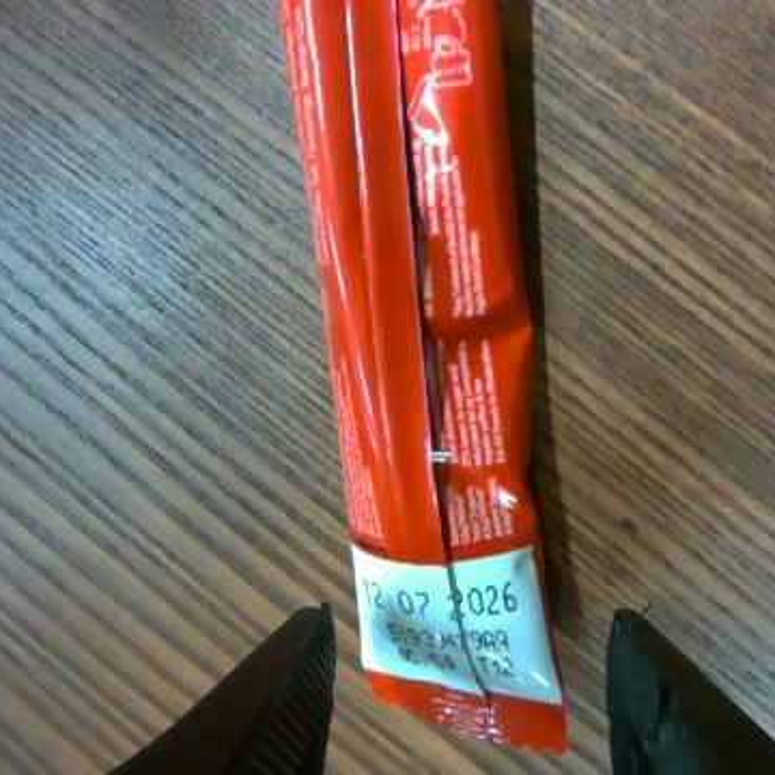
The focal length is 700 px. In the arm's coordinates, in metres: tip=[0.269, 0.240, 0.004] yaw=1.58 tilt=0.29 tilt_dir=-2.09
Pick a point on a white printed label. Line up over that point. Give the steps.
White printed label: pixel (455, 625)
Where the gripper would land: (471, 632)
Offset right in the picture ≈ -0.003 m
Offset up in the picture ≈ 0.001 m
Picture right, in the arm's axes = (cos(yaw), sin(yaw)) = (cos(1.58), sin(1.58)) = (-0.009, 1.000)
Picture up, in the arm's axes = (-sin(yaw), cos(yaw)) = (-1.000, -0.009)
Move = offset right × picture right + offset up × picture up = -0.003 × (-0.009, 1.000) + 0.001 × (-1.000, -0.009) = (-0.001, -0.003) m
Target = tip + move = (0.269, 0.240) + (-0.001, -0.003) = (0.268, 0.237) m
Distance to move = √((-0.001)² + (-0.003)²) = 0.003 m
Lined up before moving (within 0.02 m)? 0.003 < 0.02, so yes
